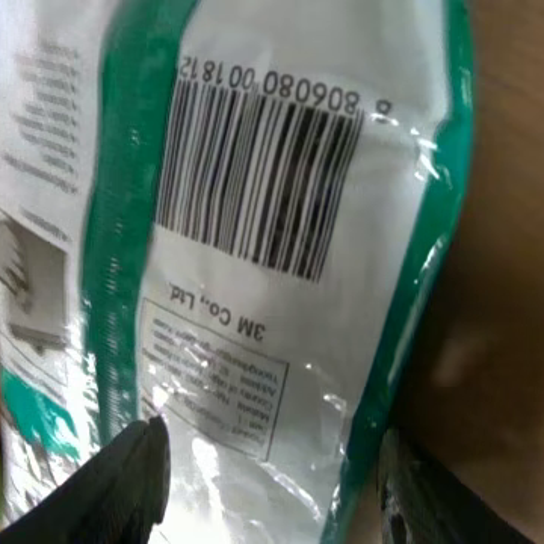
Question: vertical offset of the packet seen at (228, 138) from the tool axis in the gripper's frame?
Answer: Up by 5.6 centimetres.

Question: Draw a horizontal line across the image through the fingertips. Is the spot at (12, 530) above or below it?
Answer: Below.

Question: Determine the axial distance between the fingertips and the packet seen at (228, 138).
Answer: Around 1.8 centimetres.

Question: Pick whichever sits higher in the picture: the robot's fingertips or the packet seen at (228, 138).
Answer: The packet seen at (228, 138).

